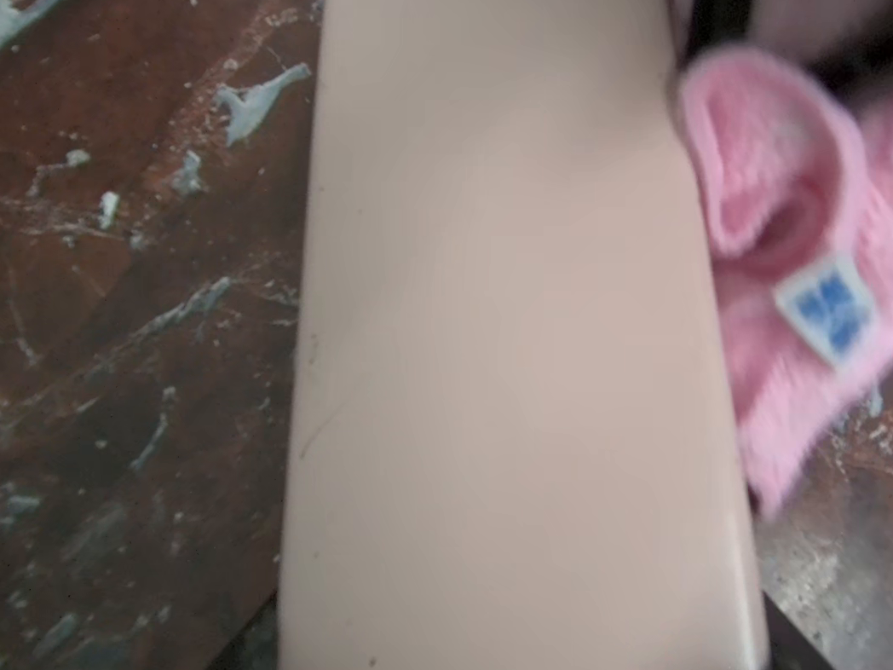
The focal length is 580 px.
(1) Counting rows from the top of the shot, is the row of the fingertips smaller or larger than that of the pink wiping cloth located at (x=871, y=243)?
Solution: Larger
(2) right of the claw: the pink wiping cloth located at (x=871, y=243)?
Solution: Yes
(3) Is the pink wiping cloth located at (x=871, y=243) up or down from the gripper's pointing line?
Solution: up
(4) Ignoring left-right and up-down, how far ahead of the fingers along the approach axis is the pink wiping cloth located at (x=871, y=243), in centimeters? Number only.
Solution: 2.8
